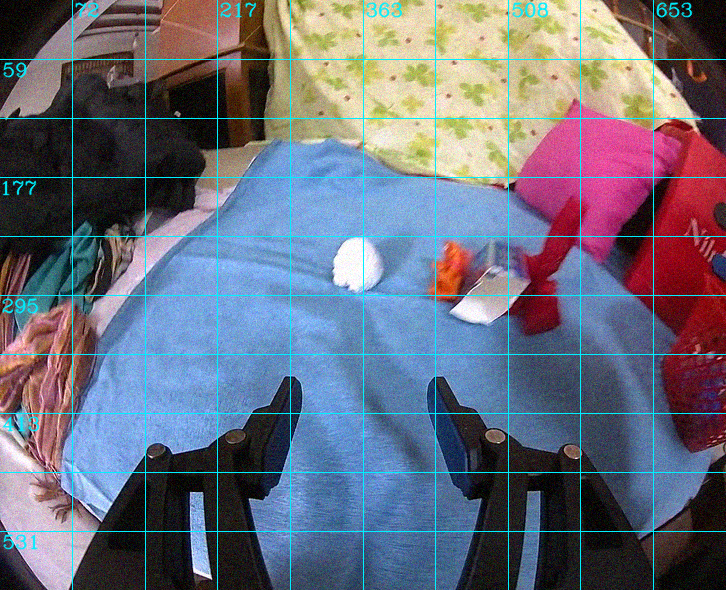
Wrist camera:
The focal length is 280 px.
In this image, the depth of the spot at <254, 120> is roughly 771 mm.
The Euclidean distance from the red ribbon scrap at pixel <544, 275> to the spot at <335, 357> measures 212 mm.
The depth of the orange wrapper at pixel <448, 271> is 266 mm.
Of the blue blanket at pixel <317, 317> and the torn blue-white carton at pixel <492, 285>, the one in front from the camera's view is the torn blue-white carton.
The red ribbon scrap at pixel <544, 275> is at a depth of 228 mm.
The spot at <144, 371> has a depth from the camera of 200 mm.
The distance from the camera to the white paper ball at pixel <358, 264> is 274 mm.
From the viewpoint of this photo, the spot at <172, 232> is 425 mm away.
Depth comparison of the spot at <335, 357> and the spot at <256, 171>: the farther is the spot at <256, 171>.
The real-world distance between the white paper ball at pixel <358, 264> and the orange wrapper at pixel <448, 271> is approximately 91 mm.
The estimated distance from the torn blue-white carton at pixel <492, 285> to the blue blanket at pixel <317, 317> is 160 mm.
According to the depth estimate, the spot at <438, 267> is 271 mm from the camera.
